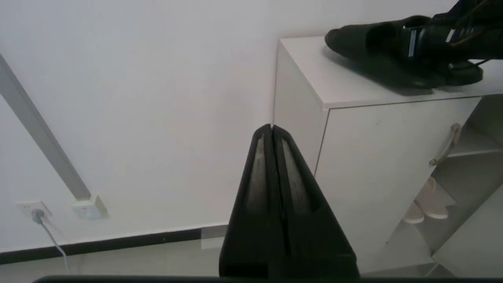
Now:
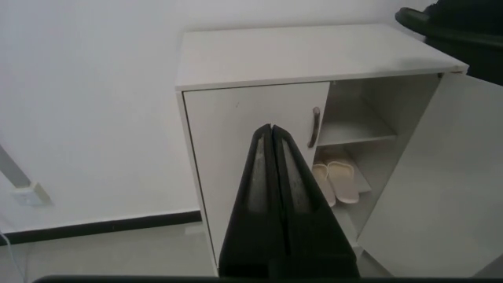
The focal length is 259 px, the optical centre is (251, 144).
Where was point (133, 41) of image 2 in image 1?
[220, 48]
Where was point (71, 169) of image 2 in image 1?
[133, 181]
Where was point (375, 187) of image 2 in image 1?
[464, 201]
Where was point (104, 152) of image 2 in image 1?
[170, 164]
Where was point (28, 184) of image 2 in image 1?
[89, 197]
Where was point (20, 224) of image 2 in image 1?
[74, 236]
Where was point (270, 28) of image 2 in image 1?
hidden
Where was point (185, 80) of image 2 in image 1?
[329, 97]
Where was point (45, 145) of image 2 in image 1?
[111, 157]
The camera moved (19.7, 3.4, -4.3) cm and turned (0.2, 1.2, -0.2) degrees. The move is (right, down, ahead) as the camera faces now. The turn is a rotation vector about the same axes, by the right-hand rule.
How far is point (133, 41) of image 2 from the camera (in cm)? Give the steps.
In image 1: (220, 48)
Lens distortion: small
Corrected for the turn = (220, 48) rotated by (-0.2, -1.2, 0.2) degrees = (215, 49)
Disparity in x = 215 − 133 = 82 px
Pixels from centre = 215 − 251 = -36 px
Depth = (focal length × move right − pixels from centre × move ahead) ÷ disparity = (259 × 19.7 − (-36) × (-4.3)) ÷ 82 = (5102.3 − 154.8) ÷ 82 = 4947.5 ÷ 82 = 60.3 cm
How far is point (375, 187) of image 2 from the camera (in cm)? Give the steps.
In image 1: (464, 201)
Lens distortion: small
Corrected for the turn = (464, 201) rotated by (-0.2, -1.2, 0.2) degrees = (455, 202)
Disparity in x = 455 − 375 = 80 px
Pixels from centre = 455 − 251 = 204 px
Depth = (focal length × move right − pixels from centre × move ahead) ÷ disparity = (259 × 19.7 − 204 × (-4.3)) ÷ 80 = (5102.3 − (-877.2)) ÷ 80 = 5979.5 ÷ 80 = 74.7 cm
